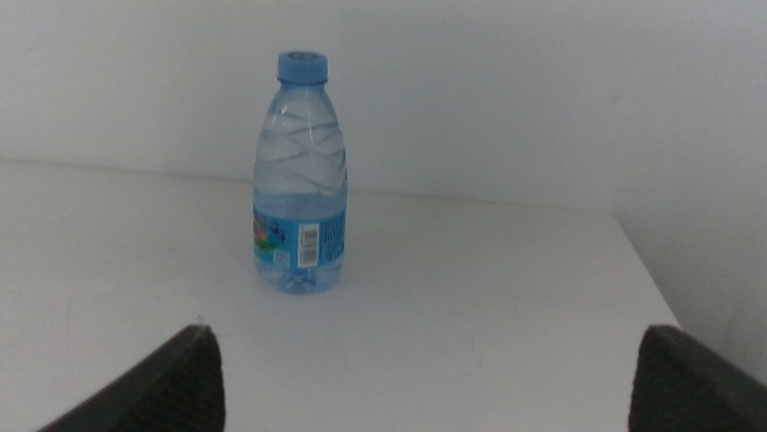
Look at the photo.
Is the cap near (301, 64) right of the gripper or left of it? Left
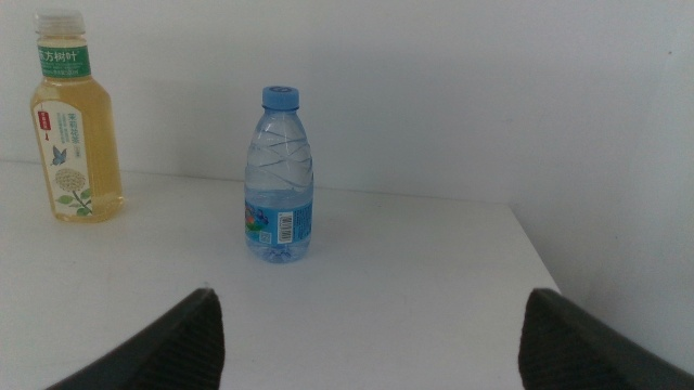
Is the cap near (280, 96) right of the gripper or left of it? Left
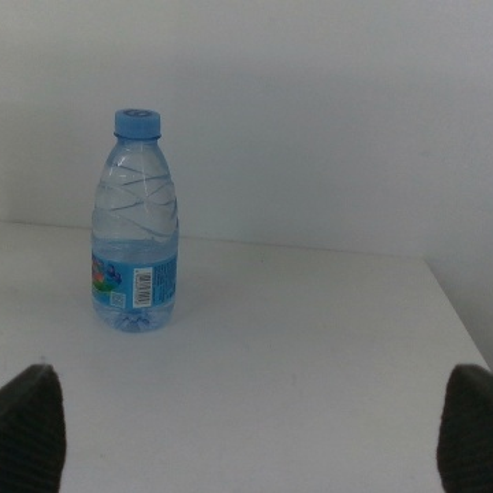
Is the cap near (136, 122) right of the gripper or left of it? Left
